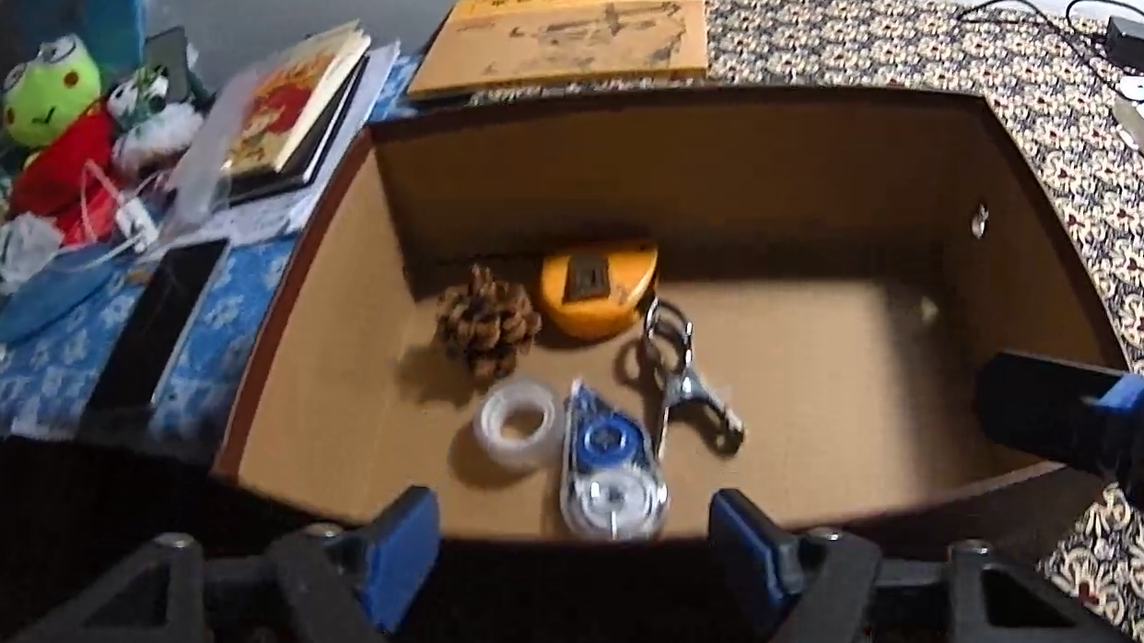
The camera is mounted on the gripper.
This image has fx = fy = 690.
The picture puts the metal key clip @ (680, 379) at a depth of 12.5 inches.
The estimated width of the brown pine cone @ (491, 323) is 2.0 inches.
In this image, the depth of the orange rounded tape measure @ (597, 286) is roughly 13.6 inches.
